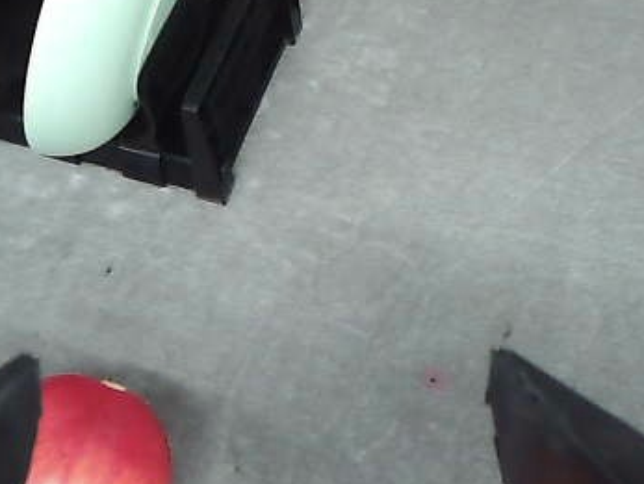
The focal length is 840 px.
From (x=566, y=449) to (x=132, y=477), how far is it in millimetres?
225

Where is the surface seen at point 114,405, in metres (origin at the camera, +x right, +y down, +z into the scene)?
(-0.077, 0.060, 0.311)

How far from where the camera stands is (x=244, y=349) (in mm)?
382

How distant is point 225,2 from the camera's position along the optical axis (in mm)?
422

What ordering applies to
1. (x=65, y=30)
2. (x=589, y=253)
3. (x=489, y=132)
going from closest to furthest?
(x=65, y=30)
(x=589, y=253)
(x=489, y=132)

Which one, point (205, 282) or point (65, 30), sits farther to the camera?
point (205, 282)

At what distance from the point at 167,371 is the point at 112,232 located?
80 mm

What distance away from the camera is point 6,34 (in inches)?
18.44

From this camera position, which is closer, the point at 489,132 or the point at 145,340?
the point at 145,340

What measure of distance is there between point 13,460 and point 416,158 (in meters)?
0.333

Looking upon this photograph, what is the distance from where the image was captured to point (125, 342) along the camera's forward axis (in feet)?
1.266

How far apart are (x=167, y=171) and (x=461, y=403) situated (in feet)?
0.582

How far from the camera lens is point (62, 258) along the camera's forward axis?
0.407 meters

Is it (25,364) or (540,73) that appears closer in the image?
(25,364)

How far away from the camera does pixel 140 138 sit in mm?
406

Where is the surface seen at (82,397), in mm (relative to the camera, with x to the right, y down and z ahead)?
(-88, 57, 307)

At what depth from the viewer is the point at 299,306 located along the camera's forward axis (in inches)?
15.36

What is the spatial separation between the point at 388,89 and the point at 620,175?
0.122m

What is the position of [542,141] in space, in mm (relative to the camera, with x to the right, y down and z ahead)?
(110, -50, 425)

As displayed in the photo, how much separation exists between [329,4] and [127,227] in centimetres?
17.6

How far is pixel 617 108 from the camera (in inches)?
16.99

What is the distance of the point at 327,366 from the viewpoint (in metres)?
0.377

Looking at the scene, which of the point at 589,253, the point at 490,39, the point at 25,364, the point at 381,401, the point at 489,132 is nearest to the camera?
the point at 25,364
